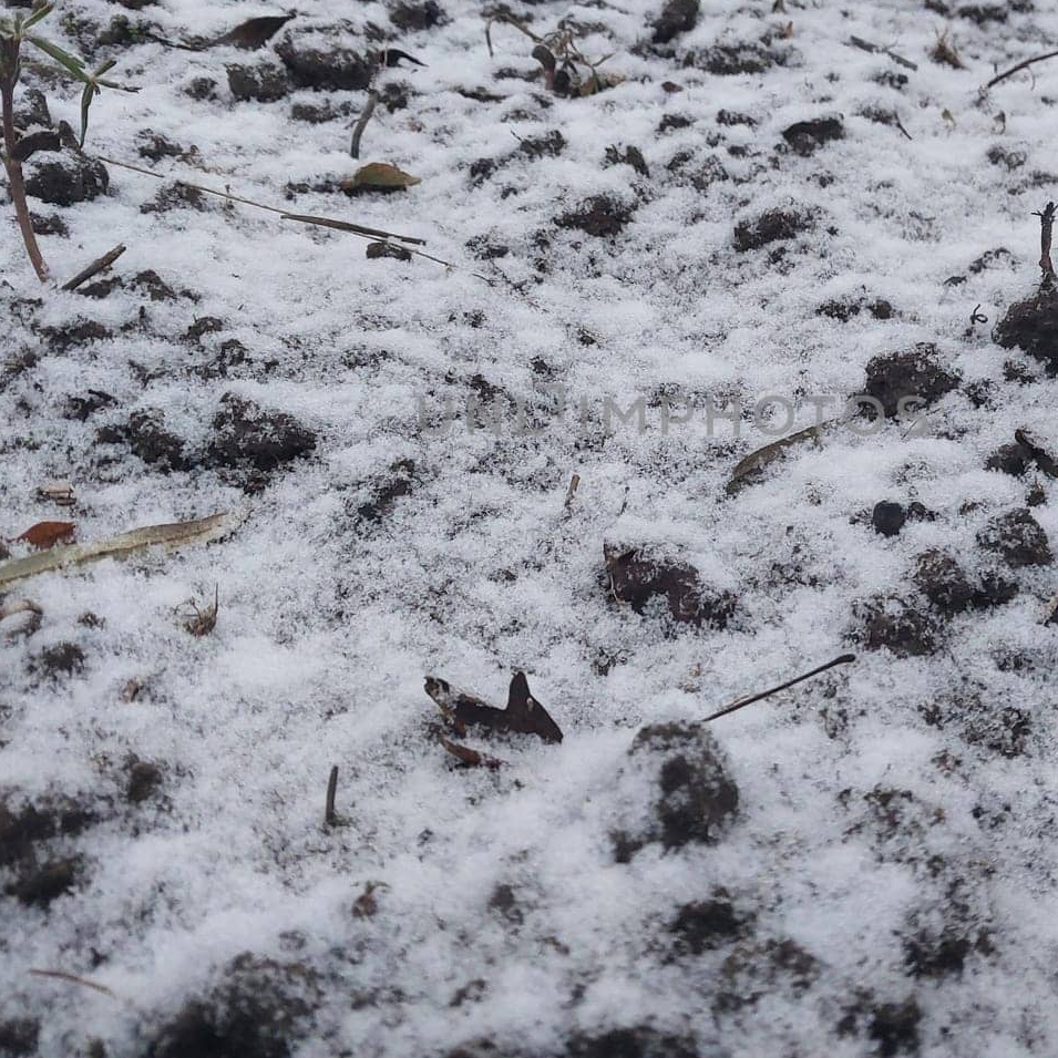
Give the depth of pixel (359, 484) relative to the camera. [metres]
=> 0.502 metres
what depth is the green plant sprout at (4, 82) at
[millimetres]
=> 534 millimetres
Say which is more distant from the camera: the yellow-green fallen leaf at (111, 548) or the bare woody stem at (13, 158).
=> The bare woody stem
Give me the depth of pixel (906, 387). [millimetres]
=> 549 millimetres
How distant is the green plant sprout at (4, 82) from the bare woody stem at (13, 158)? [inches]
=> 1.3 inches
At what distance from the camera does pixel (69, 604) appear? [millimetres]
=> 438 millimetres
